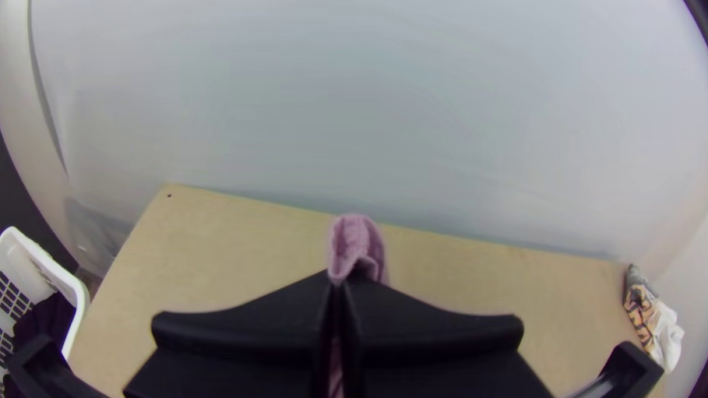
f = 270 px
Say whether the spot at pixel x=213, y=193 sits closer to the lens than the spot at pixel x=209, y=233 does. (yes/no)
no

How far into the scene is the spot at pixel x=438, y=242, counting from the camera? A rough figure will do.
about 38 cm

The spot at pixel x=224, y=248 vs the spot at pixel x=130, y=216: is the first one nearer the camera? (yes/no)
yes

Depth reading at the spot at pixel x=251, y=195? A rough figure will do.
about 38 cm

